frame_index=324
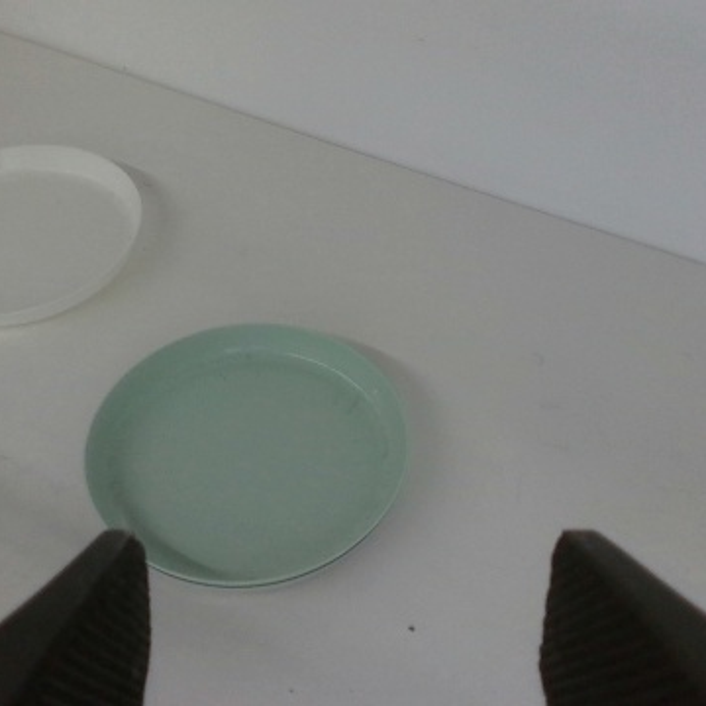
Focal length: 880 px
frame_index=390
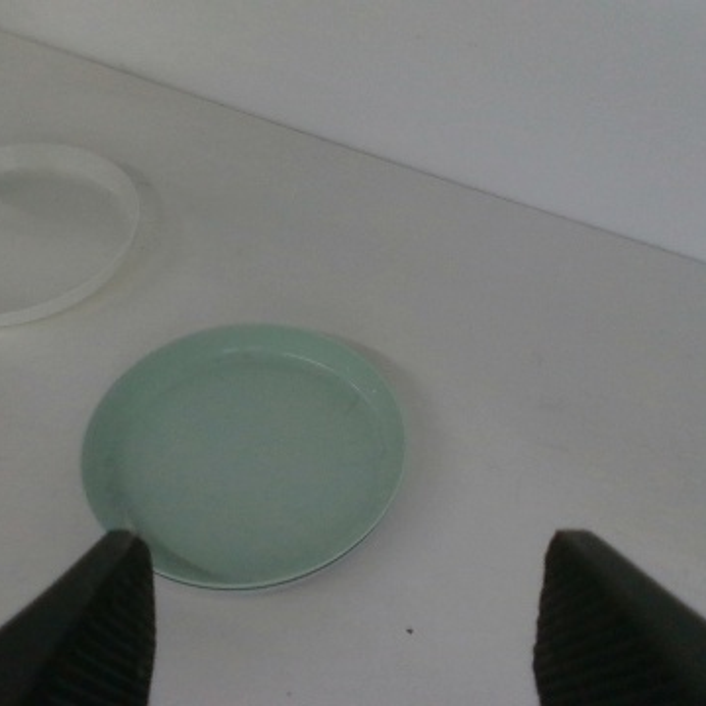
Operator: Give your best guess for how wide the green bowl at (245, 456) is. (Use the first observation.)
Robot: I'd estimate 183 millimetres.
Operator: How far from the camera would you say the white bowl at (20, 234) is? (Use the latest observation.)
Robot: The depth is 654 millimetres.
